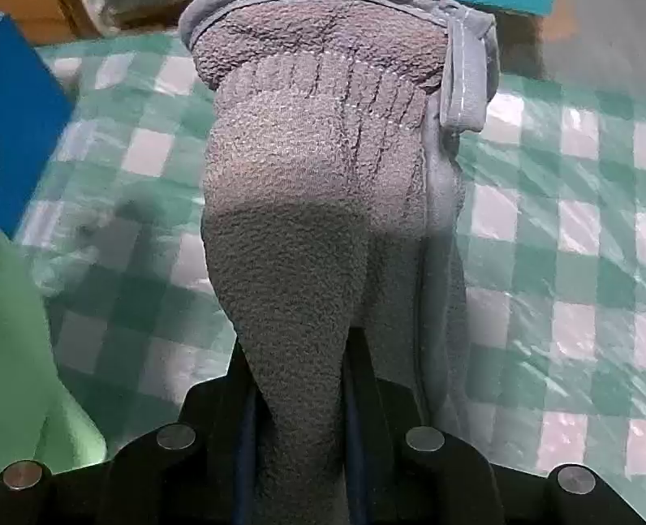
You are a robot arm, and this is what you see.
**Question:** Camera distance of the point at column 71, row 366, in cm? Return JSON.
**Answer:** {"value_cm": 28.0}

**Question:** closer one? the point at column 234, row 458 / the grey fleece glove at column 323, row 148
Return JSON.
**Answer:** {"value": "point at column 234, row 458"}

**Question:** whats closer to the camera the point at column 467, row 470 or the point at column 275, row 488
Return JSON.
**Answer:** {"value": "point at column 467, row 470"}

